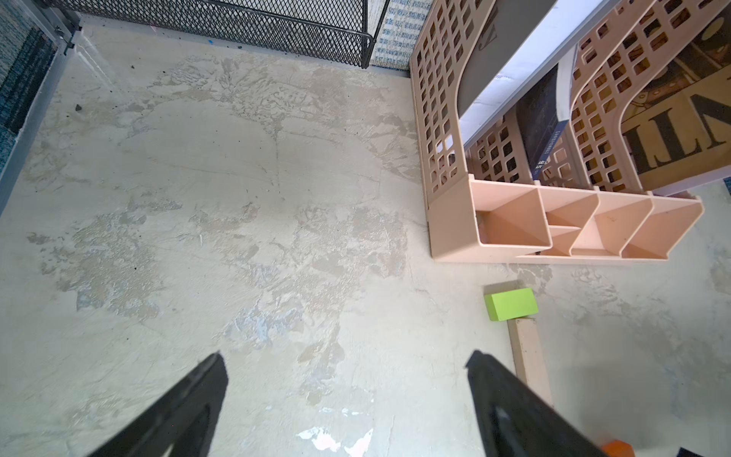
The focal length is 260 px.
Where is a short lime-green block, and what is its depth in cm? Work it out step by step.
Pixel: (508, 305)
Opposite edges: (487, 309), (536, 300)
Apparent size = sqrt((536 - 487)^2 + (309 - 300)^2) = 50 px
Real size ≈ 6.5 cm
Depth = focal length * real size / apparent size = 260 * 6.5 / 50 = 33.8 cm
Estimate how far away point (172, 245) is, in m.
0.267
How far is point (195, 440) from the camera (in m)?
0.078
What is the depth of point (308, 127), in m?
0.341
